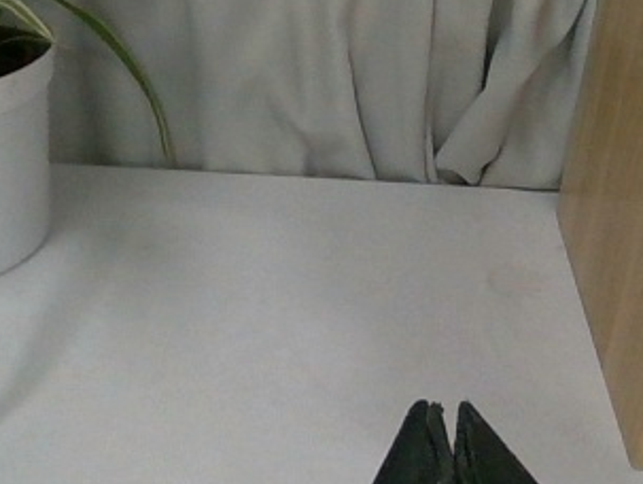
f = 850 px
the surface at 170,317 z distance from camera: 20.8 in
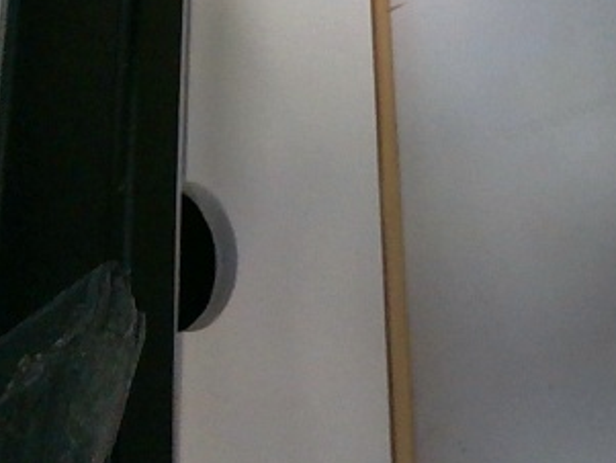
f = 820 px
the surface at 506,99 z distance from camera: 12.5 in
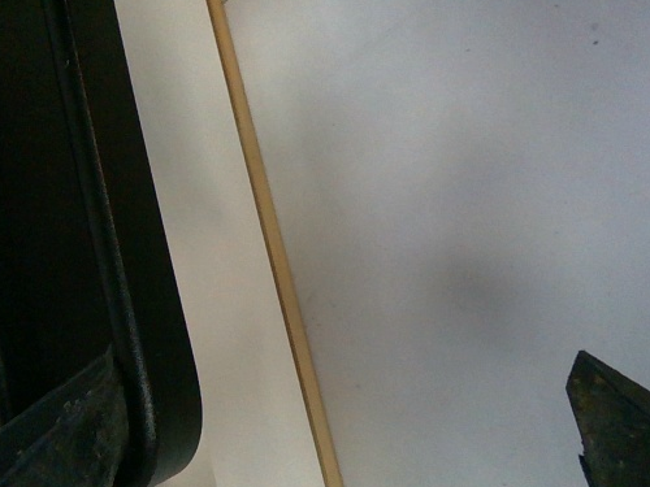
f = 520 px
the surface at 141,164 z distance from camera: 3.9 in
